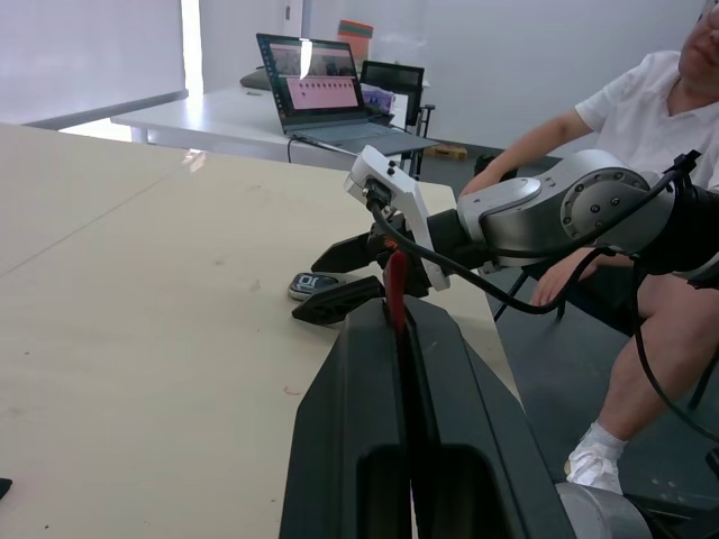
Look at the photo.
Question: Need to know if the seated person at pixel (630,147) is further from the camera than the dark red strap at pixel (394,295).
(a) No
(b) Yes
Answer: b

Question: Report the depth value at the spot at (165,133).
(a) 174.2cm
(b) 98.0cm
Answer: b

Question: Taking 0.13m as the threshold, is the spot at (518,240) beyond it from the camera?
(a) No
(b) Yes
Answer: b

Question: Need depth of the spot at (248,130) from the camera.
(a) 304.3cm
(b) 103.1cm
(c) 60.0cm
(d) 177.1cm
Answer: b

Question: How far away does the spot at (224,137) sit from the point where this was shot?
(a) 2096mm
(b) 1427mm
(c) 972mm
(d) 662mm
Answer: c

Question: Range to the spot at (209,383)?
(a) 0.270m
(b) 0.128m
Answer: a

